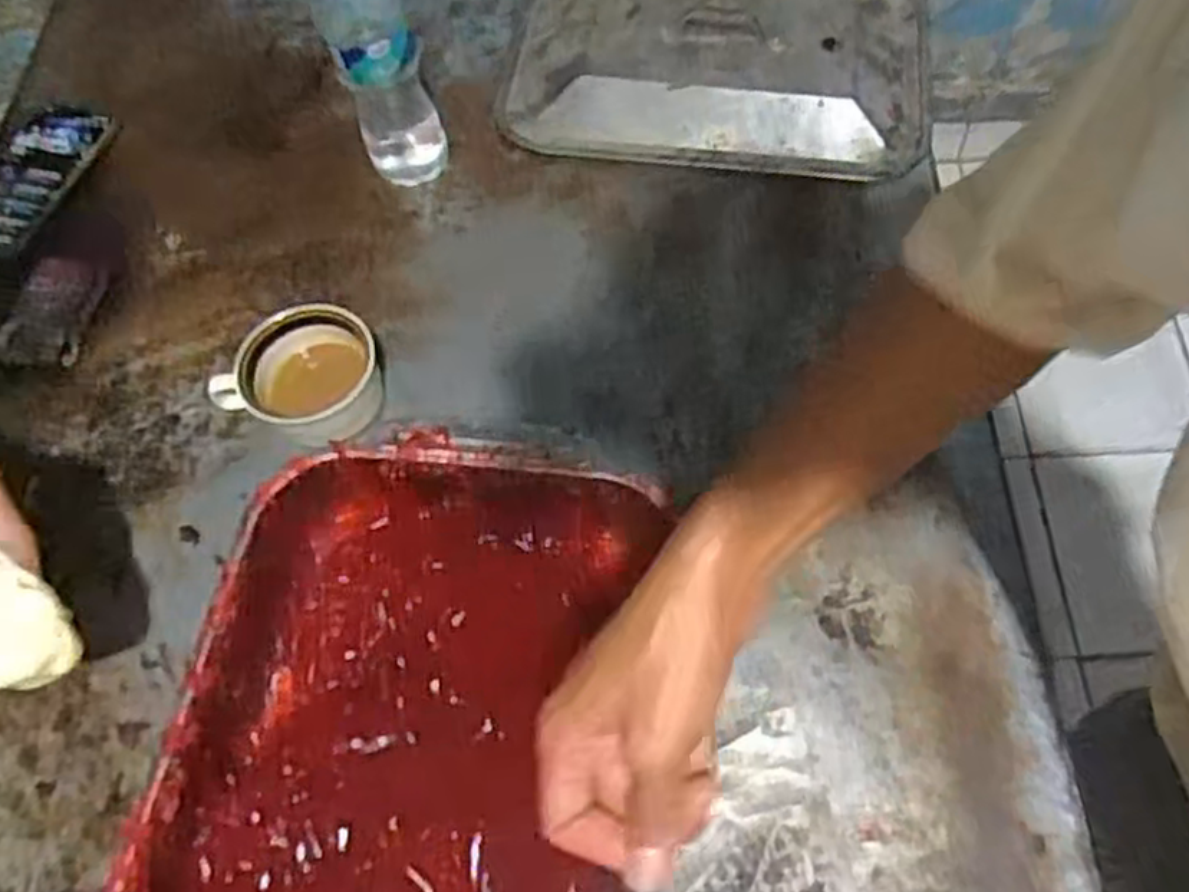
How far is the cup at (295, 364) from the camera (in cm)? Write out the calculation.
Edges: (207, 383), (384, 383)
Actual size ~ 12.6 cm
Apparent size = 384 - 207 = 177 px
Focal length ~ 1000 px
Depth = focal length * actual size / apparent size = 1000 * 12.6 / 177 = 71.2 cm
